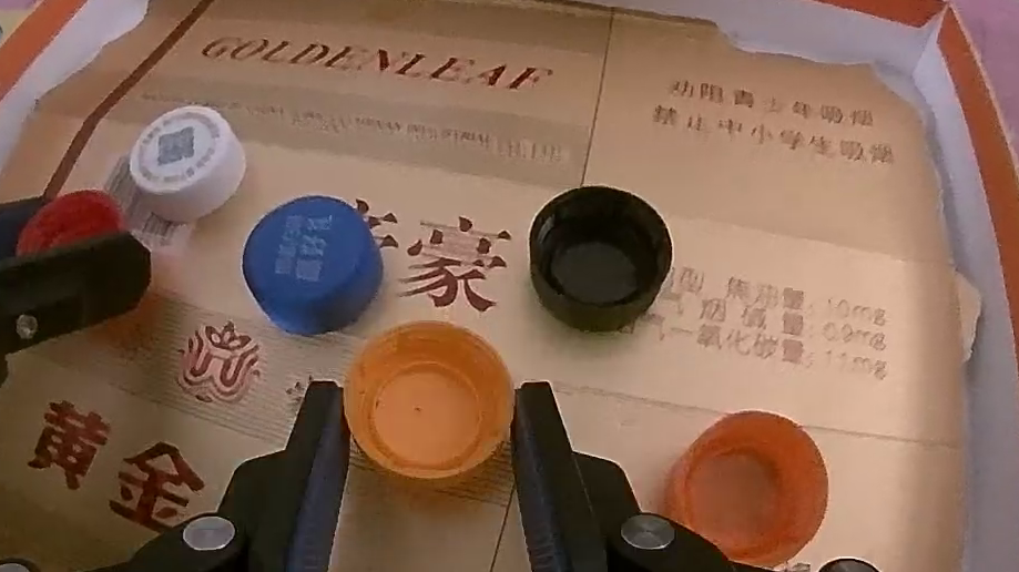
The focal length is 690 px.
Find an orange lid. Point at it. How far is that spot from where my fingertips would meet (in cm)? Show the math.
Where the fingertips would meet: at (439, 412), depth ~ 12.9 cm
Orange lid: at (425, 394), depth ~ 12.0 cm
Forward = object depth - fingertip depth = 12.0 - 12.9 = -0.9 cm
Right of the fingertips ~ -0.3 cm
Down from the fingertips ~ -0.6 cm
Distance = sqrt(forward**2 + right**2 + down**2) = sqrt((-0.9)**2 + (-0.3)**2 + (-0.6)**2) = 1.1 cm
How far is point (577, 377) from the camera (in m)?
0.138
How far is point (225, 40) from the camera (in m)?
0.221
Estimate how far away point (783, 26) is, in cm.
19.2
